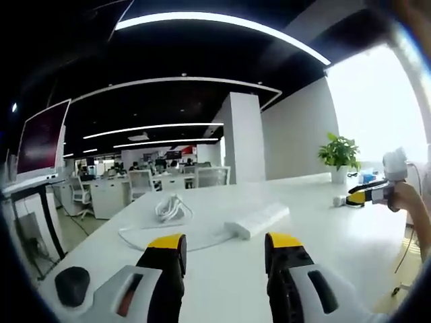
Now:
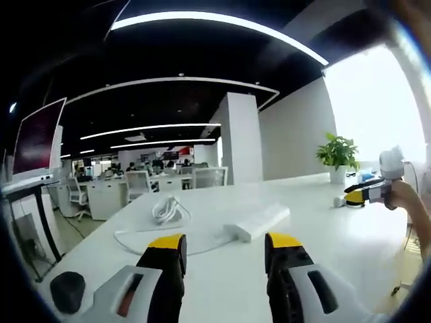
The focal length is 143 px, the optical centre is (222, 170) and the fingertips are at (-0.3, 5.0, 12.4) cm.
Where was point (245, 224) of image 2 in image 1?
[245, 222]
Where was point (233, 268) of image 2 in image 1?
[232, 264]
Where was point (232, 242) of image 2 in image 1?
[232, 239]
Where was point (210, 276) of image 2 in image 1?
[209, 271]
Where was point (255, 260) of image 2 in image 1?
[255, 257]
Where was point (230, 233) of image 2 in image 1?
[230, 230]
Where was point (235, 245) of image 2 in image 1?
[235, 242]
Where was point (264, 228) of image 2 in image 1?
[263, 226]
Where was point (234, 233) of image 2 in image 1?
[234, 230]
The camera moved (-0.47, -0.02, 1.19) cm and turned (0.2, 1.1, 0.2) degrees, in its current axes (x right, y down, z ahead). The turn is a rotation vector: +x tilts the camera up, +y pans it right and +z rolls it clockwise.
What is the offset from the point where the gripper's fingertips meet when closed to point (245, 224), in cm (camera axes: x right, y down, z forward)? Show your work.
In image 1: (245, 222)
Lens distortion: small
Corrected for the turn = (245, 222) rotated by (-0.2, -1.1, -0.2) degrees = (242, 222)
Shift in x = 242 − 245 = -3 px, too small to triangulate
Estimated depth ≈ 32.1 cm
Right of the camera ≈ 5.6 cm
Down from the camera ≈ 13.0 cm
Offset = (right, down, depth) − fingertips = (5.6, 13.0, 32.1) − (-0.3, 5.0, 12.4) = (5.9, 8.0, 19.7) cm
Between the fingers? no
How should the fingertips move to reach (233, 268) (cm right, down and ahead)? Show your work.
In image 1: (232, 264)
Lens distortion: too large to triangulate
Estimated depth ≈ 20.1 cm
Right of the camera ≈ 1.9 cm
Down from the camera ≈ 16.8 cm
Offset = (right, down, depth) − fingertips = (1.9, 16.8, 20.1) − (-0.3, 5.0, 12.4) = (2.2, 11.8, 7.7) cm
Between the fingers? no
